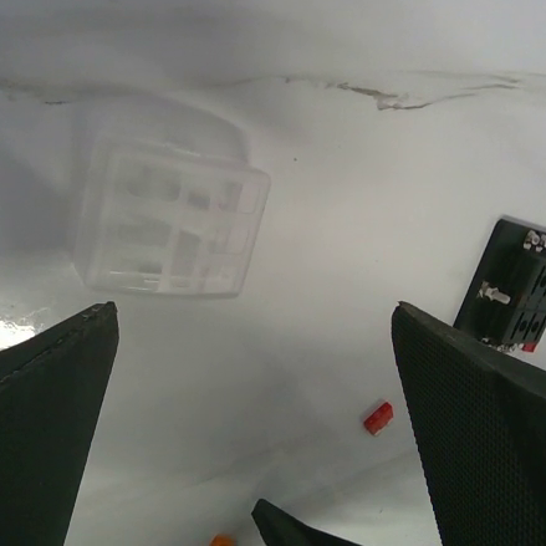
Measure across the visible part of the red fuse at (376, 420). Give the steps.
Physical span ≈ 2.0 cm
Edges: (367, 430), (391, 407)
Span in the image = √((391 − 367)² + (430 − 407)²) = 33 px
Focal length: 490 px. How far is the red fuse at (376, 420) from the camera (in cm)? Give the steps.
Distance from the camera = focal length × physical span / span in the image = 490 × 2.0 / 33 = 29.7 cm
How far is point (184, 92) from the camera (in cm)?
16.6
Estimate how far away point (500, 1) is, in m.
0.22
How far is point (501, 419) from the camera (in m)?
0.09
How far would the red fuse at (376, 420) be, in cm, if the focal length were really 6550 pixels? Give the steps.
Distance from the camera = focal length × physical span / span in the image = 6550 × 2.0 / 33 = 397.0 cm
